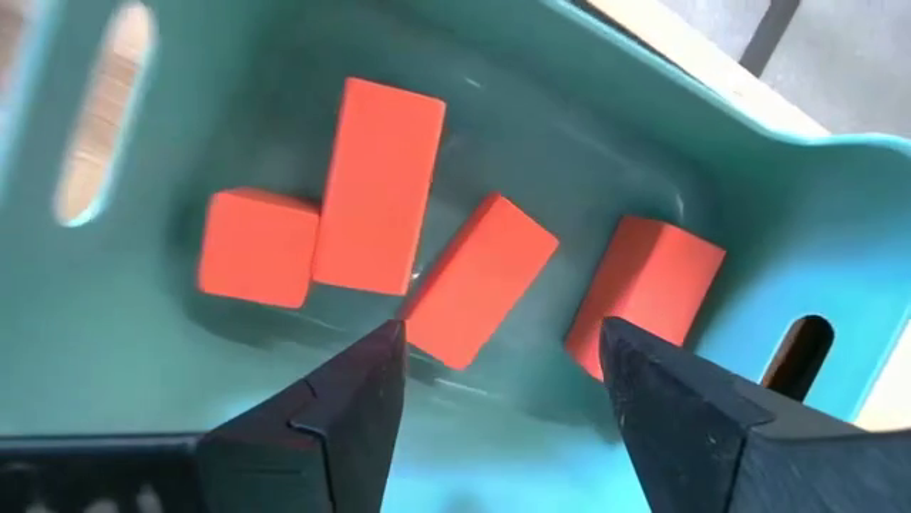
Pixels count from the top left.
1. How far left or right of the fingertips is the orange-red block at (659, 265)? (in cm) Number only. Positive means right.
+5.9
2. teleop check: sideways distance from claw to the teal tray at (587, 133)? (in cm) Number only. Use signs: + is right.
+3.7
3. From what the wrist cam shows, up or down to be dead-on the red block at (390, 118)?
up
4. If the gripper moves 4.1 cm in the direction it points, is it still short of the orange-red block at (659, 265), or not? Reply YES or NO.
YES
5. would 15 cm of forward travel leave the gripper short of the teal tray
Reply YES or NO.
NO
